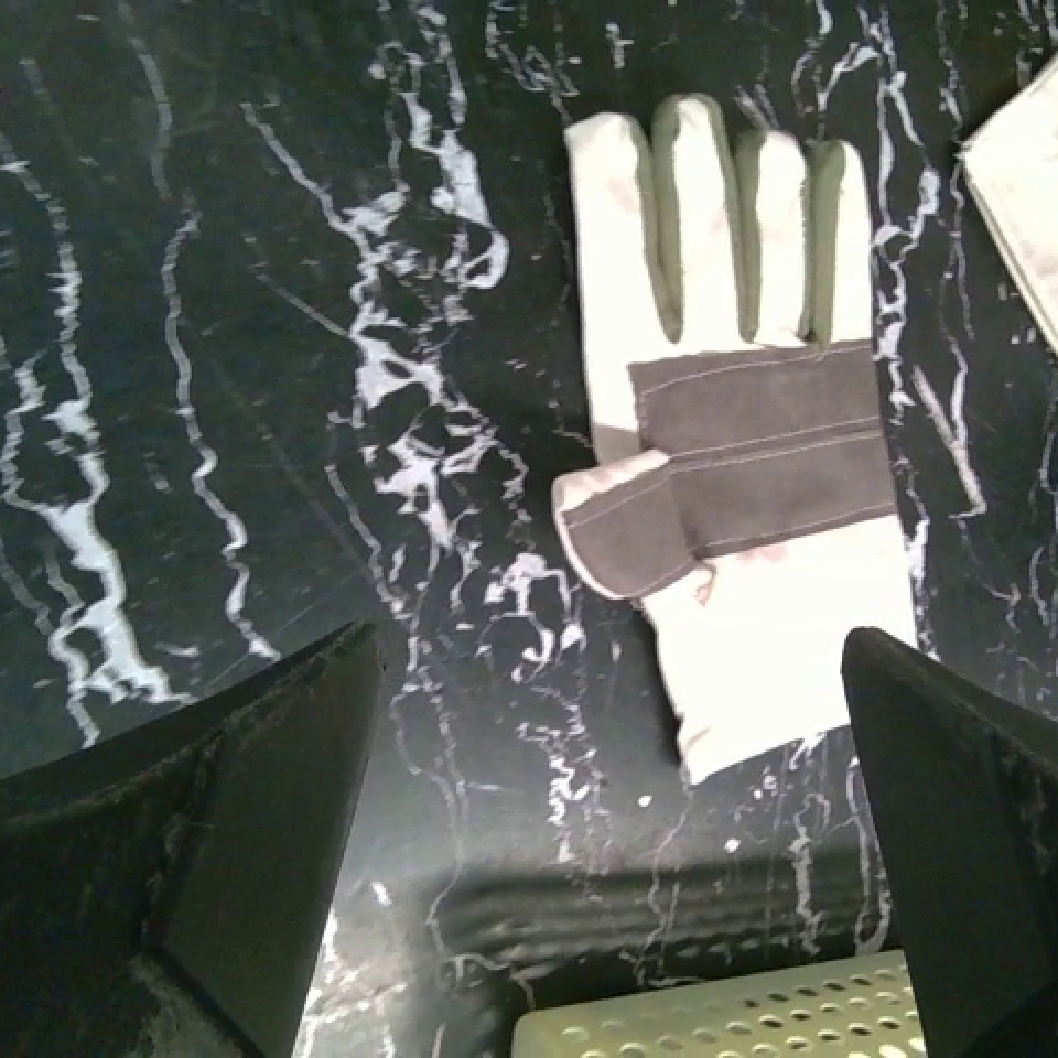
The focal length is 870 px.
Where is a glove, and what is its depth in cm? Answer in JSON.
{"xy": [737, 512], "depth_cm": 33.5}
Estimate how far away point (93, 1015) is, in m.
0.072
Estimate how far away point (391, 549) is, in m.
0.286
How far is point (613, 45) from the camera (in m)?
0.312
